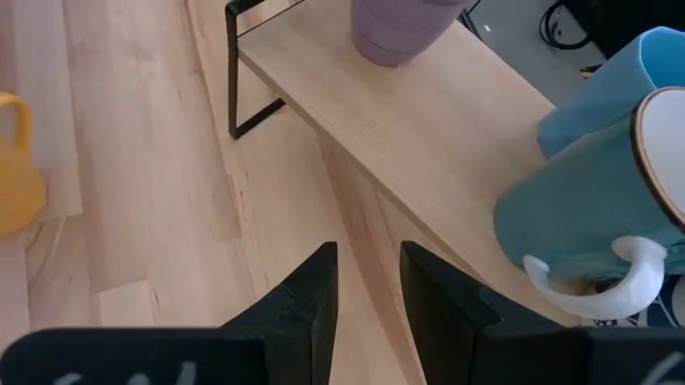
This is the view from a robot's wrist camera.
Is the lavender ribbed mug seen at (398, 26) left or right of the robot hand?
Right.
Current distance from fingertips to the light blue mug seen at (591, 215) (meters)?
Around 0.154 meters.
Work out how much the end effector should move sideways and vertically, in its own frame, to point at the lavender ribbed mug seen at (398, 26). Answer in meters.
0.033 meters to the right / 0.084 meters up.
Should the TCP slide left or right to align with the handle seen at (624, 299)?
Right.
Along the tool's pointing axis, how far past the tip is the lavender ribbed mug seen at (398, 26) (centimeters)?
Around 19.3 centimeters.
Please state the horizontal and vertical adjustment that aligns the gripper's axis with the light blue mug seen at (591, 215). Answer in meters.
0.130 meters to the right / 0.022 meters down.
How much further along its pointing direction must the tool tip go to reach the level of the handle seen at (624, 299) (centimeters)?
Around 4.2 centimeters.
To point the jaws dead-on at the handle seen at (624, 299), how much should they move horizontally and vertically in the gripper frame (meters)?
0.127 meters to the right / 0.050 meters down.
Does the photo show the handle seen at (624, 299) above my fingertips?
No.
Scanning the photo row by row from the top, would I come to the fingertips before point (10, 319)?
Yes.
